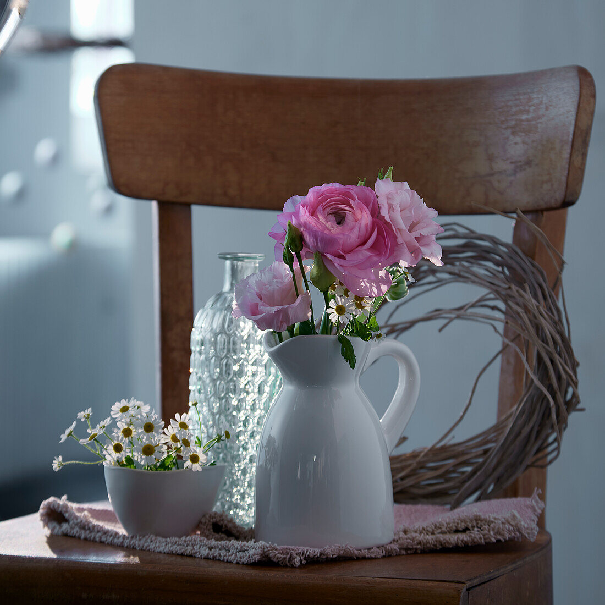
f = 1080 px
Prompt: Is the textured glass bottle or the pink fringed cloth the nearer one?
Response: the pink fringed cloth

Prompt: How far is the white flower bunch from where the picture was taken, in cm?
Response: 80.9 centimetres

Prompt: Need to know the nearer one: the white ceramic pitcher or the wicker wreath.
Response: the white ceramic pitcher

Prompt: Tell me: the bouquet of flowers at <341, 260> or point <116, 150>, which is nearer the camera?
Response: the bouquet of flowers at <341, 260>

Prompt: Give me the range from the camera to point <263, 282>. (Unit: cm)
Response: 73.4 centimetres

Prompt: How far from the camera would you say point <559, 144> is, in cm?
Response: 100.3 centimetres

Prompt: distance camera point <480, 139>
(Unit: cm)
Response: 106.6 centimetres

